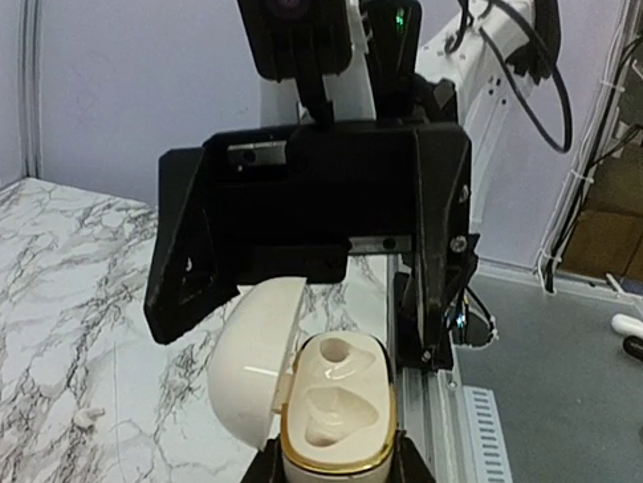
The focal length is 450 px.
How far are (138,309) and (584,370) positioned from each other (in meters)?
0.580

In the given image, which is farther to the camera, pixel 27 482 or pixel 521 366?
pixel 521 366

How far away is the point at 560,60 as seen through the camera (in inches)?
23.21

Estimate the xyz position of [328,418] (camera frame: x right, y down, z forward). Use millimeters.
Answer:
(1, 34, 83)

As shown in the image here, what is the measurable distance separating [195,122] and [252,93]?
114mm

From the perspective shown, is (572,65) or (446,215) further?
(572,65)

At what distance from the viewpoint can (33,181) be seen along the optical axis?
735 millimetres

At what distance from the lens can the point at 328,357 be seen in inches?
4.07

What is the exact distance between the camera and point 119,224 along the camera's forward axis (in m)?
0.656

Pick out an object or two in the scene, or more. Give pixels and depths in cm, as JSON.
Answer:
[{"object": "aluminium rail", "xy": [484, 430], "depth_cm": 41.8}, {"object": "cream charging case", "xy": [338, 408], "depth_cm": 8.5}]

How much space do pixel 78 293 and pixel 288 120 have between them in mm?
434

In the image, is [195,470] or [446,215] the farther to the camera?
[195,470]

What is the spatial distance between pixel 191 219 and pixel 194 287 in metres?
0.024

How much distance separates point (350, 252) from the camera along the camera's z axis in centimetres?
19.6

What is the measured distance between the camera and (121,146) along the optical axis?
75.6 centimetres

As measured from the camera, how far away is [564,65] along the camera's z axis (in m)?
0.591

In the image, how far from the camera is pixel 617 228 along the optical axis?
93.33 inches

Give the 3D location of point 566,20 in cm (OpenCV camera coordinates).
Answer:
(37.7, -33.8, 55.9)
